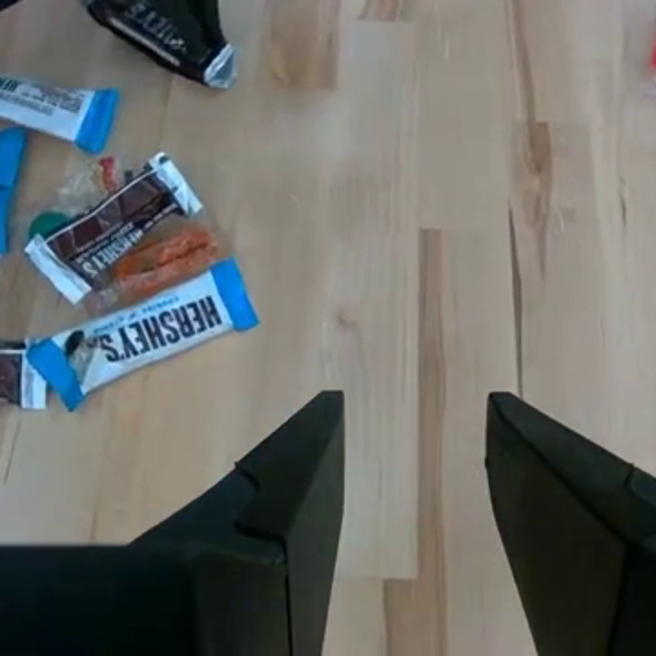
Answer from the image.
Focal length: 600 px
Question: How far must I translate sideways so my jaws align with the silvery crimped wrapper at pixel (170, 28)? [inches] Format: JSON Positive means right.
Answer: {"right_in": -4.5}

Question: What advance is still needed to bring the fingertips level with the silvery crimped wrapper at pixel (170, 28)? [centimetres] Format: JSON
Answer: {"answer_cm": 23.4}

